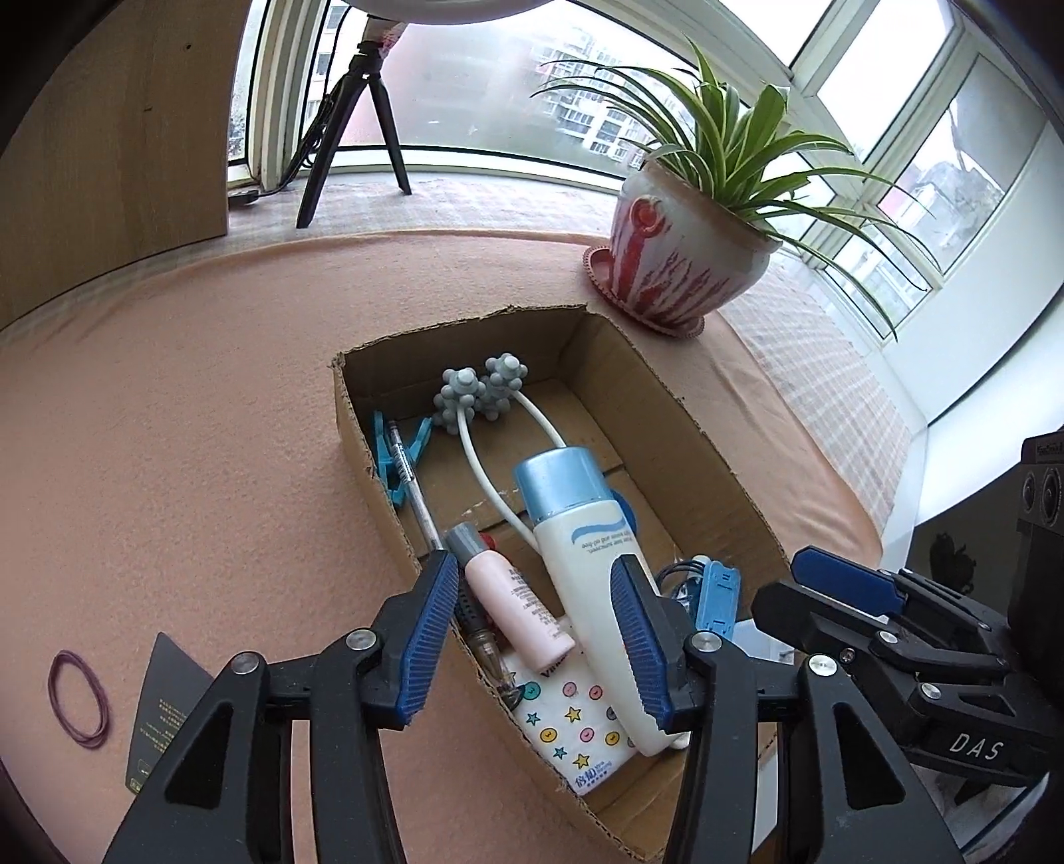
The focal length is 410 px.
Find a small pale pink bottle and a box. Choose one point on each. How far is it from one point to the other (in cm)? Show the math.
Small pale pink bottle: pixel (519, 613), depth ≈ 14.5 cm
Box: pixel (607, 403), depth ≈ 26.0 cm
Difference across the image ≈ 10.5 cm
Depth difference = 26.0 - 14.5 = 11.5 cm
Straight-line distance = √(difference across the image² + depth difference²) = √(10.5² + 11.5²) = 15.6 cm
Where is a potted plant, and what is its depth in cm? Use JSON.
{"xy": [692, 238], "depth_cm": 27.7}
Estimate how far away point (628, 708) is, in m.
0.136
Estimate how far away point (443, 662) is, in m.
0.169
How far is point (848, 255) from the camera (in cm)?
112.5
